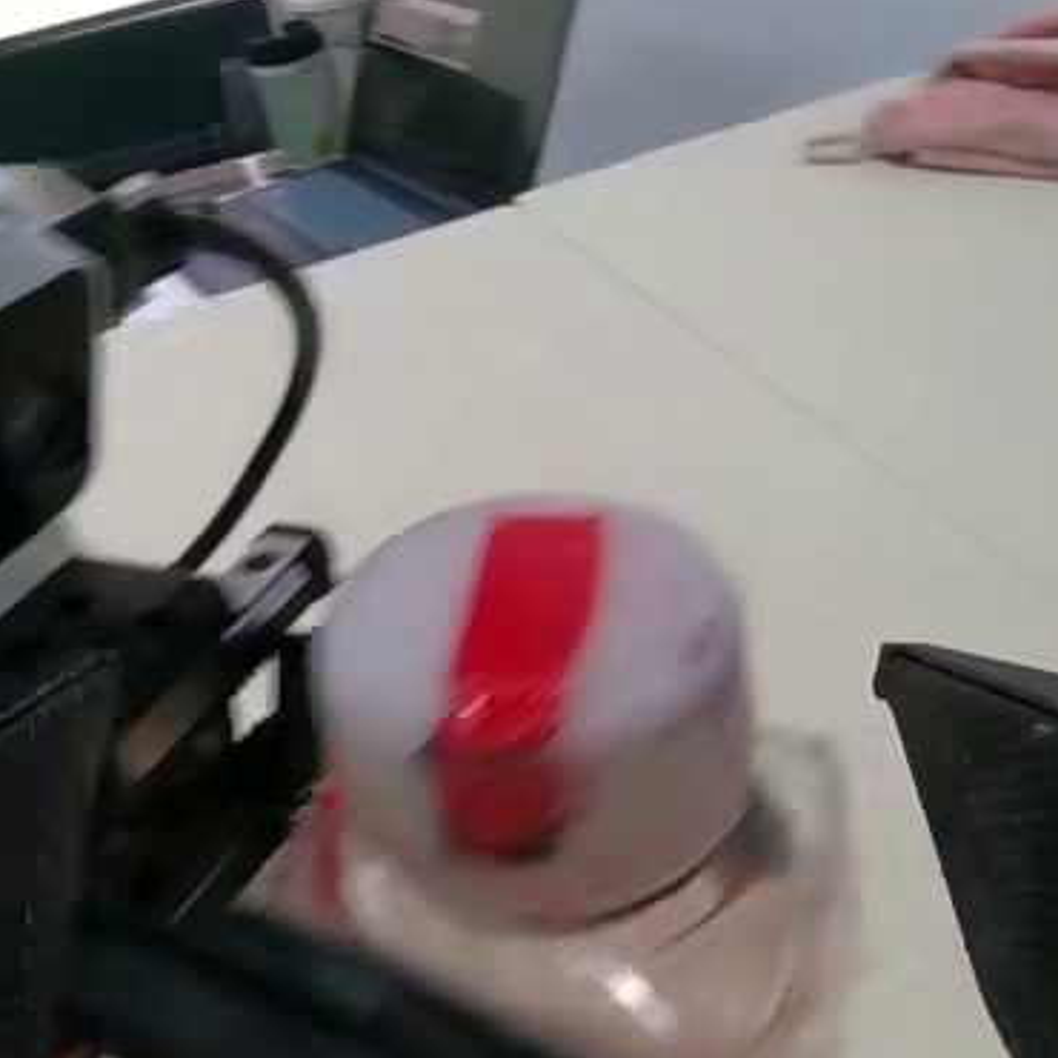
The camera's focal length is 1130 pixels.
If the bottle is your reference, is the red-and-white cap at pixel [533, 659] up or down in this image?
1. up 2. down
1
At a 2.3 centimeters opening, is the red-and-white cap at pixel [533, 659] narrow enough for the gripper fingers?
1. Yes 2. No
2
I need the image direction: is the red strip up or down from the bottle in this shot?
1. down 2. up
2
